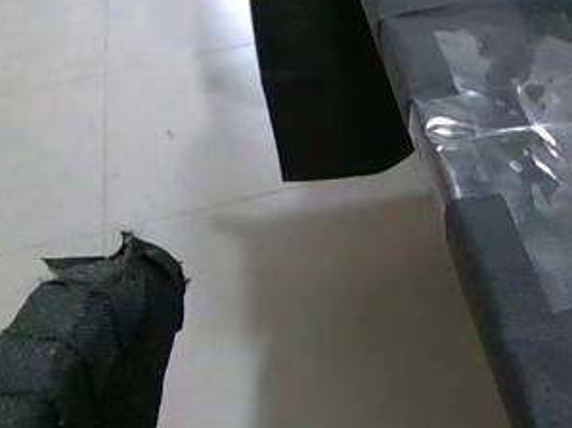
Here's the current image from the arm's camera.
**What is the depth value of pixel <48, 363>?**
roughly 7.5 centimeters

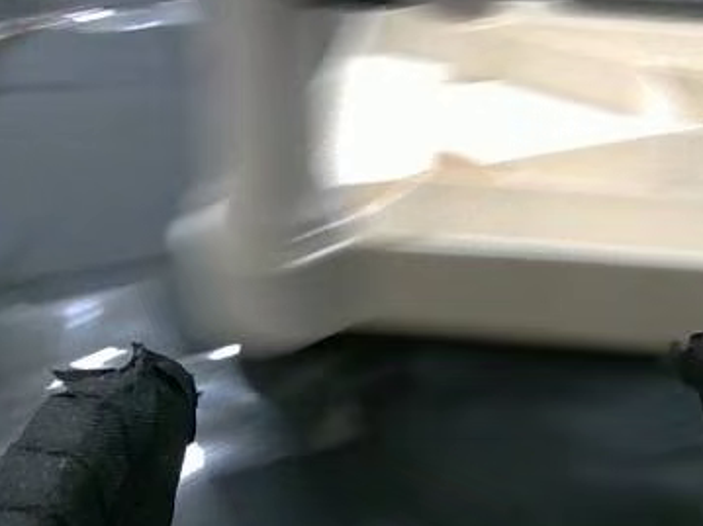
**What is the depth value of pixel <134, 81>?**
roughly 46.1 centimeters

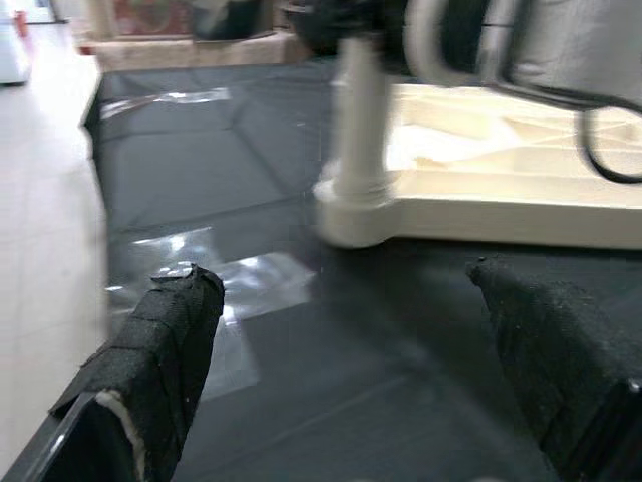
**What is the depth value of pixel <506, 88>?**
roughly 17.3 centimeters

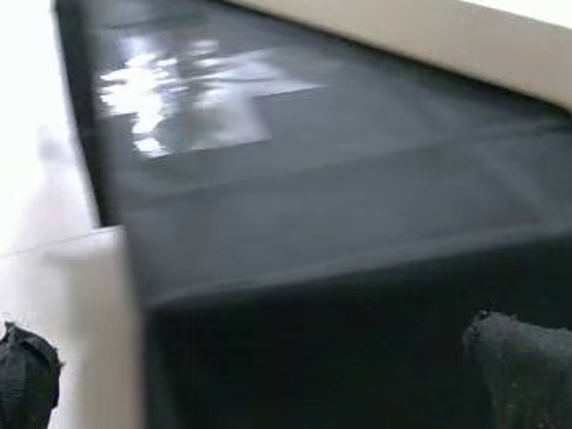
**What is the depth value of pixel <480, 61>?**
roughly 35.6 centimeters

